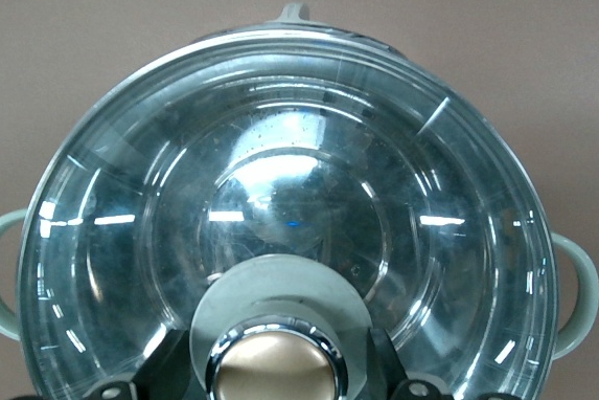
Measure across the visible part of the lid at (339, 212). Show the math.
Physical span ≈ 22.4 cm
Opposite edges: (31, 215), (542, 211)
Span in the image = sqrt((542 - 31)^2 + (215 - 211)^2) = 511 px
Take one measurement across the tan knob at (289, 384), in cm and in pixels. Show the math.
Physical span ≈ 3.8 cm
Opposite edges: (213, 384), (335, 384)
Span in the image = 335 - 213 = 122 px
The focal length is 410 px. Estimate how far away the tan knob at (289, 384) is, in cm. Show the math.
Depth = focal length * physical span / span in the image = 410 * 3.8 / 122 = 12.8 cm
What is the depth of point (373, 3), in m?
0.294
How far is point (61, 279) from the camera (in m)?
0.193
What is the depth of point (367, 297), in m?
0.218
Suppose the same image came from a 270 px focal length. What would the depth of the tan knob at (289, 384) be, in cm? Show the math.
Depth = focal length * physical span / span in the image = 270 * 3.8 / 122 = 8.4 cm
